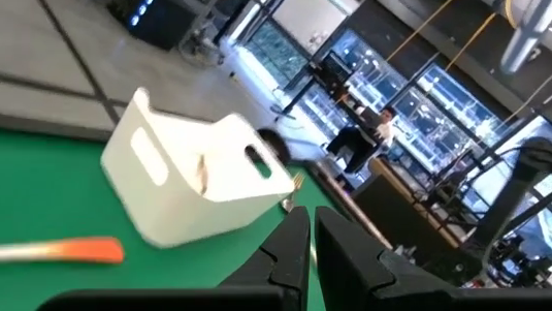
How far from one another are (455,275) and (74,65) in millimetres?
2319

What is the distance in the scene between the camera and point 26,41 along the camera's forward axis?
1935 millimetres

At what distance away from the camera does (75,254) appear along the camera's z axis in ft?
0.79

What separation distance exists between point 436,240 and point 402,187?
0.35 metres

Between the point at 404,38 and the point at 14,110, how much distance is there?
4333 millimetres

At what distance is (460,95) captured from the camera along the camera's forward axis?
419.7cm

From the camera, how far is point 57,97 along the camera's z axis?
1.75 m

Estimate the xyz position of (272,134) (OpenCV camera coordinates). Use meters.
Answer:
(-0.006, -0.044, 0.720)

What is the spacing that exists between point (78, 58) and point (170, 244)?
92.71 inches

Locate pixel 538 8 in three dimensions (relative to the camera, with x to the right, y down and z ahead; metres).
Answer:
(2.326, -1.300, 2.934)

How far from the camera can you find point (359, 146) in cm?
464.3

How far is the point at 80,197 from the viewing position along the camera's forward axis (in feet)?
0.95

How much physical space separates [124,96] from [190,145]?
205.6 cm

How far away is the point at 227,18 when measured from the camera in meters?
4.67

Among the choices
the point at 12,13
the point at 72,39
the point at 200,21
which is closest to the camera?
the point at 12,13

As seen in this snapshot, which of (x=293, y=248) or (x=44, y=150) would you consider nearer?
(x=293, y=248)

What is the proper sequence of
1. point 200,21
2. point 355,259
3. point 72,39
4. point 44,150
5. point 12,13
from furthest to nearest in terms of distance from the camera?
point 200,21 > point 72,39 > point 12,13 > point 44,150 > point 355,259

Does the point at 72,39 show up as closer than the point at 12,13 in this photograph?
No

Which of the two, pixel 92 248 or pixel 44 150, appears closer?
pixel 92 248

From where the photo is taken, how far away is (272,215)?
1.711ft

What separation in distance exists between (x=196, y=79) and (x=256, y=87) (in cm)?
163.9

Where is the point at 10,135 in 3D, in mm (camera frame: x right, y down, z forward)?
(-224, -17, 284)

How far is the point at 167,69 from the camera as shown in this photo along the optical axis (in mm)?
3186
